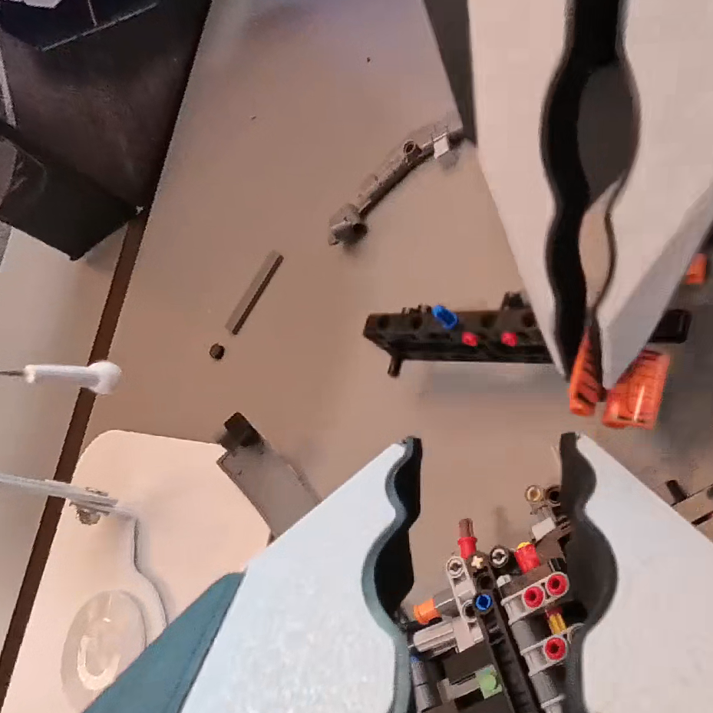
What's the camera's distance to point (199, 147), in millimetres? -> 451 millimetres.
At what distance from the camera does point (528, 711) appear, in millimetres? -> 149 millimetres.
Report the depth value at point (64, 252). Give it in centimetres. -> 48.9 centimetres.
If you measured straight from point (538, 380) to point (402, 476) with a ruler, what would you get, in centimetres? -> 13.2 centimetres.
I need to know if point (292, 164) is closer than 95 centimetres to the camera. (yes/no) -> Yes.
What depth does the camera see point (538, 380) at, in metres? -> 0.234 metres.
